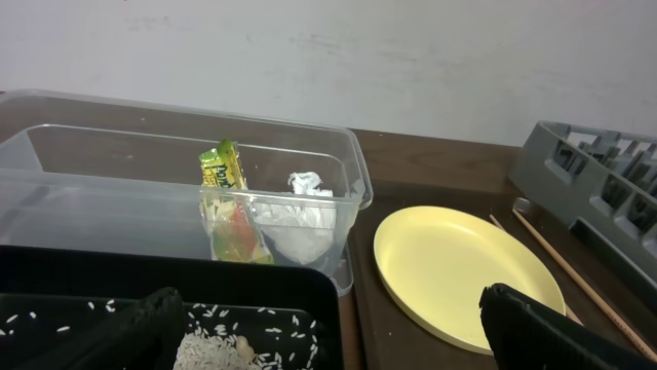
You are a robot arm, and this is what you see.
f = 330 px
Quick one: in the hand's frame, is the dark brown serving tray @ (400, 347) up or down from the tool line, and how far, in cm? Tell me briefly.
Go 15.9 cm down.
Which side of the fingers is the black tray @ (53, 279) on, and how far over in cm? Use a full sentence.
The left-right offset of the black tray @ (53, 279) with respect to the end effector is 20.6 cm to the left.
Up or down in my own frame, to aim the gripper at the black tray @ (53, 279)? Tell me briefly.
The gripper should go down.
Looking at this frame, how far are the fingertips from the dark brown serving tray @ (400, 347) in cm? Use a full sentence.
The distance from the fingertips to the dark brown serving tray @ (400, 347) is 20.1 cm.
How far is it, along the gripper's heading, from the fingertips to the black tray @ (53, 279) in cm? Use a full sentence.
Along the gripper's pointing direction, the black tray @ (53, 279) lies ahead of the fingertips by 11.8 cm.
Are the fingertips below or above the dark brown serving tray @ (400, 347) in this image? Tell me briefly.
The fingertips appear above the dark brown serving tray @ (400, 347) in the image.
